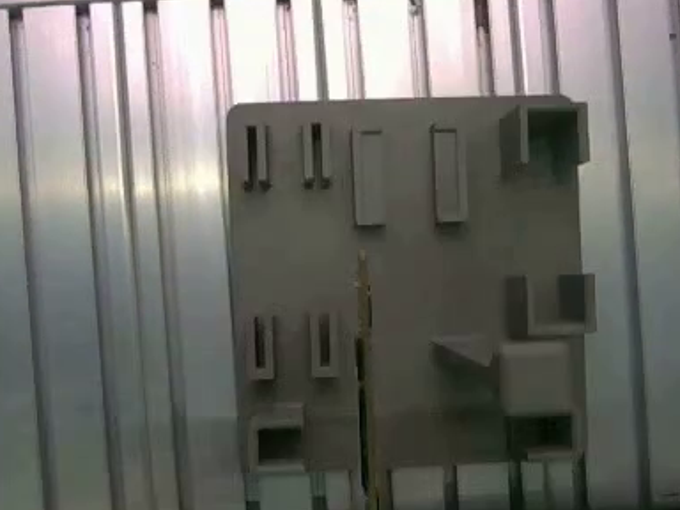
Along the camera's viewing axis, the tray at pixel 473,277 is 42 centimeters out.
Measured point to point, the tray at pixel 473,277 and the spot at pixel 486,71 are 13 centimeters apart.
The spot at pixel 108,101 appears at a camera distance of 42 centimeters.
The z-distance from the camera to the spot at pixel 108,321 is 41 centimeters.
The direct distance between the spot at pixel 139,277 and the spot at pixel 108,321 works out to 3 centimeters.
Measured in 3D, the distance from the spot at pixel 323,309 to the spot at pixel 280,115 is 12 centimeters.
